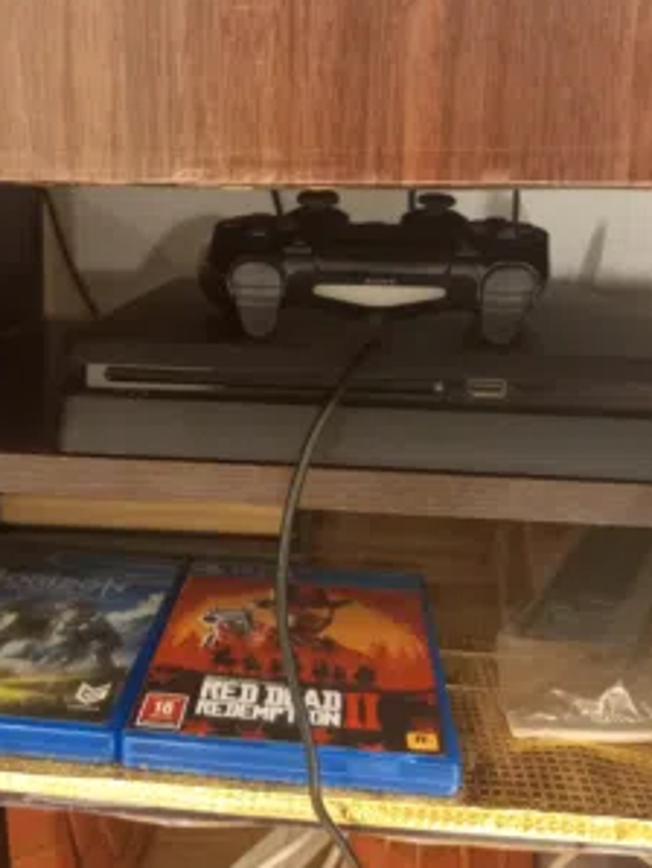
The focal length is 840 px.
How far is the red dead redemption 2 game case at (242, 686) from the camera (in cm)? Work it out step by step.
Edge pixels: (123, 730), (461, 757)
True size ≈ 16.9 cm
Size in pixels = √((461 − 123)² + (757 − 730)²) = 339 px
Depth = focal length × true size / size in pixels = 840 × 16.9 / 339 = 41.9 cm
